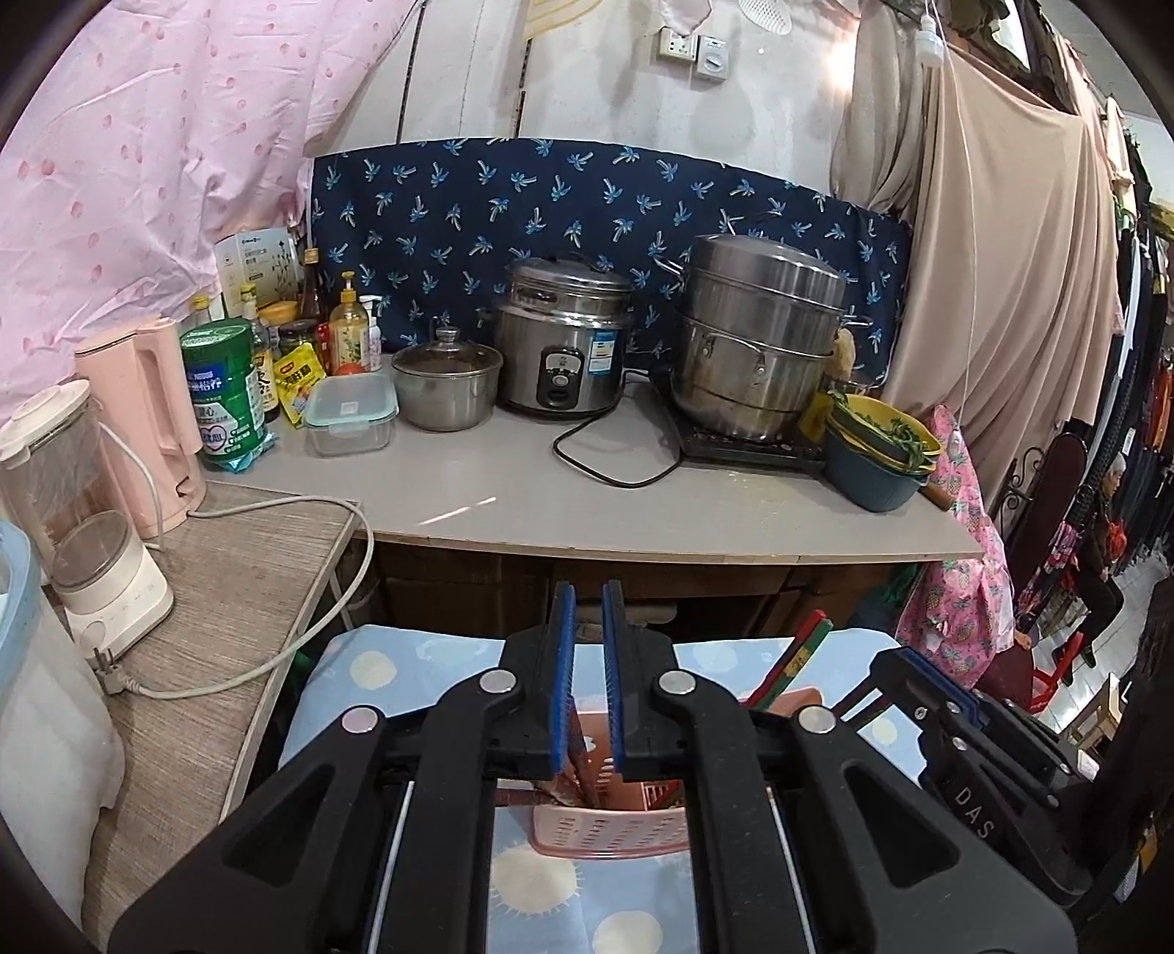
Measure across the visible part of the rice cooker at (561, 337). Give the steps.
Actual size ≈ 22.5 cm
Edge pixels: (495, 335), (626, 340)
Apparent size = √((626 − 495)² + (340 − 335)²) = 131 px
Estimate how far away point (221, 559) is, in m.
0.356
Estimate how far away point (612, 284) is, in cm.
69.8
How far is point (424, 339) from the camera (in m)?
1.001
